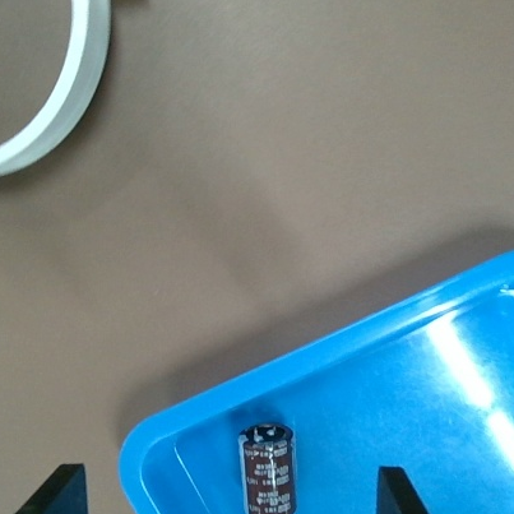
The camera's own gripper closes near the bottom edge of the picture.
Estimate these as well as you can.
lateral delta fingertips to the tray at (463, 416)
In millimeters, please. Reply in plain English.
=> The lateral shift required before the jaws line up with the tray at (463, 416) is 121 mm to the right.
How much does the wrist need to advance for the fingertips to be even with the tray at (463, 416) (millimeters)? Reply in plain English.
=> The remaining forward travel before the fingers are even with the tray at (463, 416) is 109 mm.
